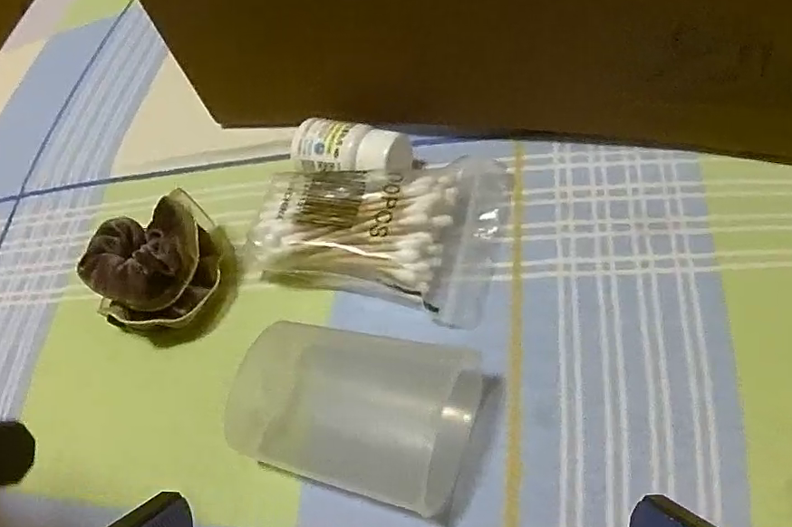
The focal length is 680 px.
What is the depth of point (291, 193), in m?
0.252
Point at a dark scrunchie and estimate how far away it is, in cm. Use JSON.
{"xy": [155, 264], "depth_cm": 24.6}
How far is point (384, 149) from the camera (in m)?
0.259
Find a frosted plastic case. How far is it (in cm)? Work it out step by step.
Position in the image: (359, 414)
Endpoints: (335, 488), (383, 336)
Apparent size = √((383 − 335)² + (488 − 336)²) = 159 px
True size ≈ 4.9 cm
Distance from the camera = focal length × true size / apparent size = 680 × 4.9 / 159 = 21.0 cm
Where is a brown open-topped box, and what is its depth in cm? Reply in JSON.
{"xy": [558, 11], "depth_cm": 20.8}
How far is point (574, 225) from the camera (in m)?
0.247
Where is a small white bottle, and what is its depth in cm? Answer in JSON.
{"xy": [350, 144], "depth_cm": 26.4}
